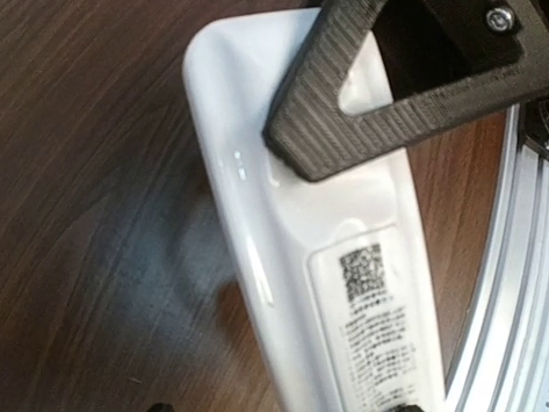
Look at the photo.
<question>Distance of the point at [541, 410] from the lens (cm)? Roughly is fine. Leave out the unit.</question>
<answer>24</answer>
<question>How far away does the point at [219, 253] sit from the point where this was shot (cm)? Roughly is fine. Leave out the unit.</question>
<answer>25</answer>
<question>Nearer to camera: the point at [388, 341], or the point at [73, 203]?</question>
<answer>point at [388, 341]</answer>
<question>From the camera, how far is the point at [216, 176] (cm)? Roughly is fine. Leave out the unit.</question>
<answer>8</answer>
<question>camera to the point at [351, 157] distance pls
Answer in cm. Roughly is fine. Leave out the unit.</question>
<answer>8</answer>
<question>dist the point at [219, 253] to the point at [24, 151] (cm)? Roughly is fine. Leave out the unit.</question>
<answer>17</answer>
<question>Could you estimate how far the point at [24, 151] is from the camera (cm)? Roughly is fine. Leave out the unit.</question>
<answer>25</answer>
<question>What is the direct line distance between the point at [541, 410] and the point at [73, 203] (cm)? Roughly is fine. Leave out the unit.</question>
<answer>39</answer>
